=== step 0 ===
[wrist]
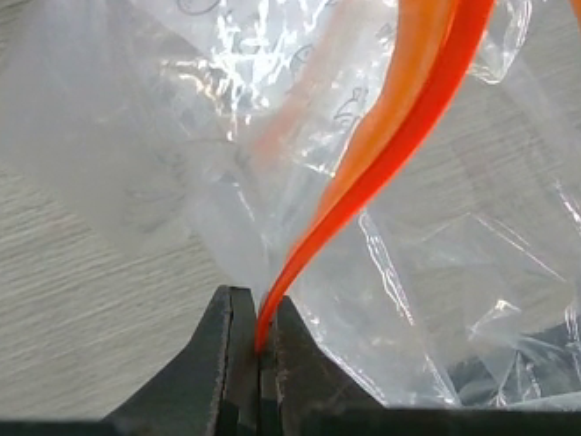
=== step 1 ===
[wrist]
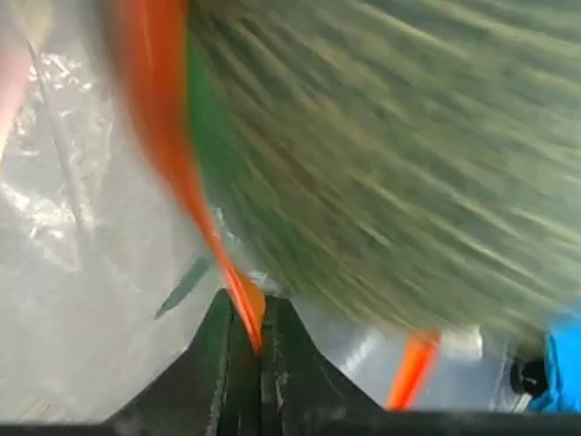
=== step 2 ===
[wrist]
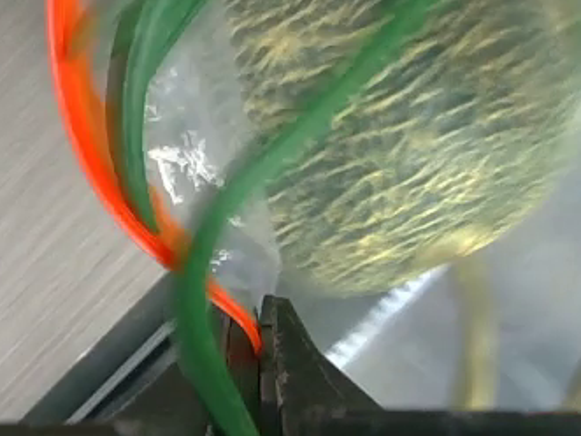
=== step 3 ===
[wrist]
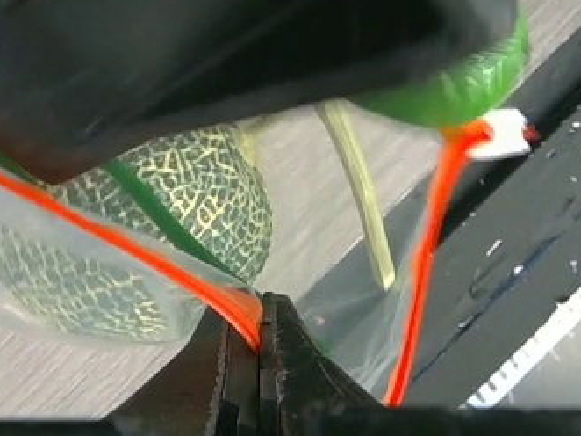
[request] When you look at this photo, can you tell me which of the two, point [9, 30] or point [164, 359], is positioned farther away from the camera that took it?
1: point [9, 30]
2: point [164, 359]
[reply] 2
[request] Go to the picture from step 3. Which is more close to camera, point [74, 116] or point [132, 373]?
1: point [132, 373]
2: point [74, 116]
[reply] 2
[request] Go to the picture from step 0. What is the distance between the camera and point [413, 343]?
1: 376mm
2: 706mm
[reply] 1
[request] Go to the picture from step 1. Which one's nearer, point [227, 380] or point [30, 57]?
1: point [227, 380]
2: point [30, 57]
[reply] 1
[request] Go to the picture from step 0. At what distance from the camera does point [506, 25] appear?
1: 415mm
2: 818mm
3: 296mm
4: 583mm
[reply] 3
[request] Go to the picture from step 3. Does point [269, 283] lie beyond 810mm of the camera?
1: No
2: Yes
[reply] 1
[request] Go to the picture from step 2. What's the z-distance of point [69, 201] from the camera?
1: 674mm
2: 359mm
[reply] 2
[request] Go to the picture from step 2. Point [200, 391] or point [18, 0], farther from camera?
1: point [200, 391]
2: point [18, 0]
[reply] 2
